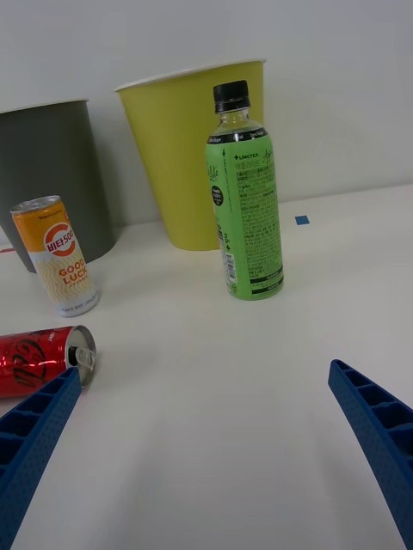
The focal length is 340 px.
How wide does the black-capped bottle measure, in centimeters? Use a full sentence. The width of the black-capped bottle is 5.9 cm.
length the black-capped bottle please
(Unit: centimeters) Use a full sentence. The estimated length of the black-capped bottle is 20.5 cm.
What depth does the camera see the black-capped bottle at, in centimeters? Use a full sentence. From the viewpoint of this photo, the black-capped bottle is 30.8 cm away.
